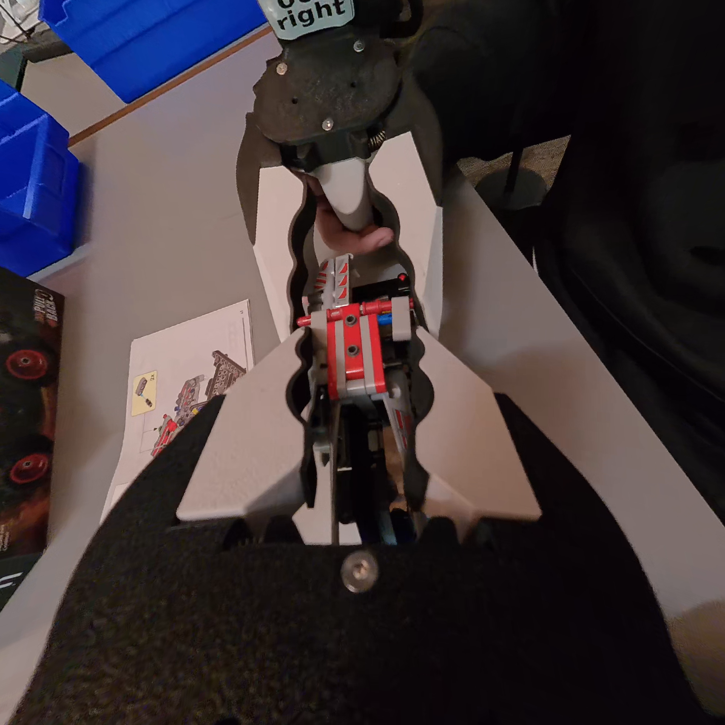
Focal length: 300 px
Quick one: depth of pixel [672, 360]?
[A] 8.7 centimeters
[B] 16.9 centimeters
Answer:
[B]
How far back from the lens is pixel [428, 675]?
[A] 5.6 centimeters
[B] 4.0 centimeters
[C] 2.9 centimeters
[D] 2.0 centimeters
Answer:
[B]
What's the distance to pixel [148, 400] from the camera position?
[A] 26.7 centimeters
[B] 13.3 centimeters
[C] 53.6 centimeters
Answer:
[A]
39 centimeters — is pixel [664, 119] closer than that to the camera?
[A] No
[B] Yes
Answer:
[B]
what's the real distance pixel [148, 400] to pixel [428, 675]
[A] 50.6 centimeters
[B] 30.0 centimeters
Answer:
[B]
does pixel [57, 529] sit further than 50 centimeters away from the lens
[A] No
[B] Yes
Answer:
[A]
